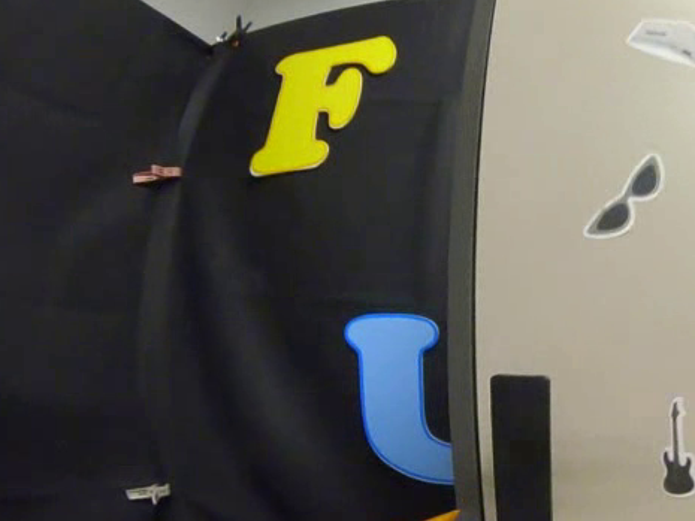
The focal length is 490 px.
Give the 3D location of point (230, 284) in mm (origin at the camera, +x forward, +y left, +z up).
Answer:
(885, 223, -44)

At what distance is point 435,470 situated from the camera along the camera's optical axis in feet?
2.16

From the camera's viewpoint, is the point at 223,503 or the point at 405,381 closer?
the point at 405,381

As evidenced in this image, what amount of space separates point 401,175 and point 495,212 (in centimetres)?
47.9

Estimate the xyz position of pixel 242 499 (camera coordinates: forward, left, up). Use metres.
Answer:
(0.823, 0.256, -0.487)

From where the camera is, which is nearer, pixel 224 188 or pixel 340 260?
pixel 340 260

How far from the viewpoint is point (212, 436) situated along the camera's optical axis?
0.85m

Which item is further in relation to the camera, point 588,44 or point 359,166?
point 359,166

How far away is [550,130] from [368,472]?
0.72m

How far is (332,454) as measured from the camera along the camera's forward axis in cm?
79.3

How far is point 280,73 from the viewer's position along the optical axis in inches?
37.11

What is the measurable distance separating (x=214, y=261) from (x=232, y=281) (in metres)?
0.06

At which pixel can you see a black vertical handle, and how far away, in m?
[523,479], 0.227 m

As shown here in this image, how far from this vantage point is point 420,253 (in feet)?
2.27

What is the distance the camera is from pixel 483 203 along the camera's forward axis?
0.891 feet

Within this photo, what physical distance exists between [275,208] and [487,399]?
67.3 centimetres

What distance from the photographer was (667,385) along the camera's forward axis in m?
0.19

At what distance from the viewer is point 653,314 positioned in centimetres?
20.3
